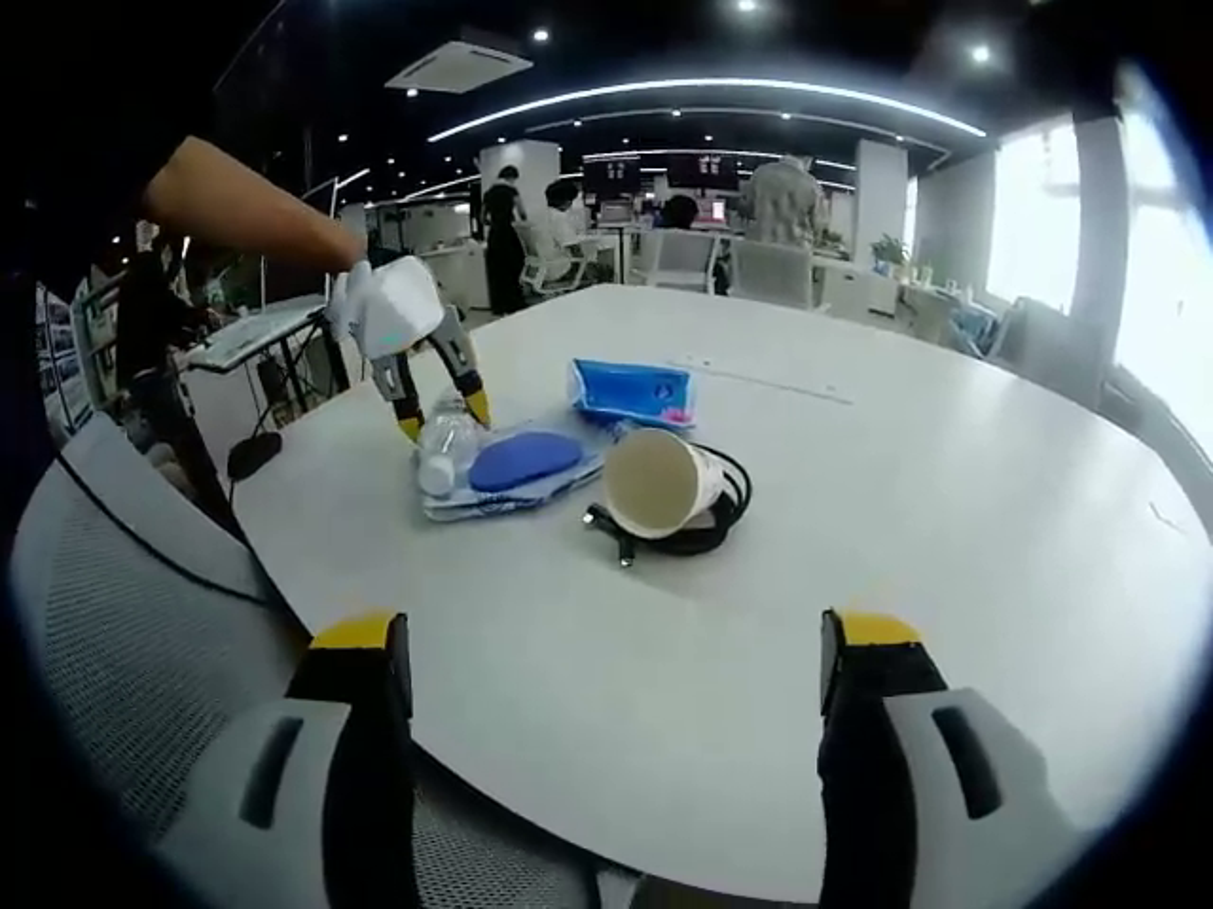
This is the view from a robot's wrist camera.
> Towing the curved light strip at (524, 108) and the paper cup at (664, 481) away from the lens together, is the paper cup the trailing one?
yes
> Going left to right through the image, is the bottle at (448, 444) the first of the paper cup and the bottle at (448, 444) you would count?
yes
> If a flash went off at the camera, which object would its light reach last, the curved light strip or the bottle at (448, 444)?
the curved light strip
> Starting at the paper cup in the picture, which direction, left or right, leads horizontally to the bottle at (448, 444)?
left
